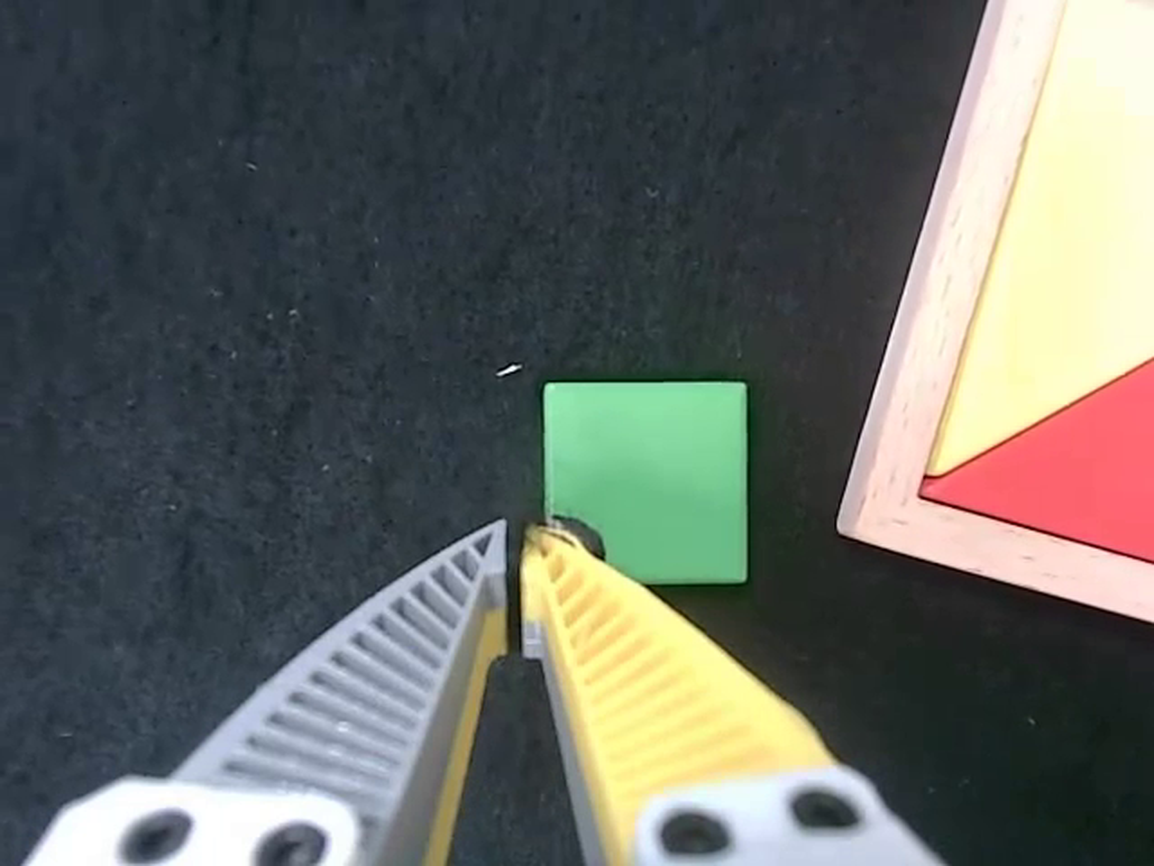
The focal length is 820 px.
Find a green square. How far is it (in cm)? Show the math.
Pixel: (646, 477)
Edge pixels: (545, 483), (747, 483)
Apparent span = 747 - 545 = 202 px
True span ≈ 3.5 cm
Distance = focal length × true span / apparent span = 820 × 3.5 / 202 = 14.2 cm
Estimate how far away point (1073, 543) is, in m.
0.15
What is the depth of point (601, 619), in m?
0.11
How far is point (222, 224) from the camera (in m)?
0.15
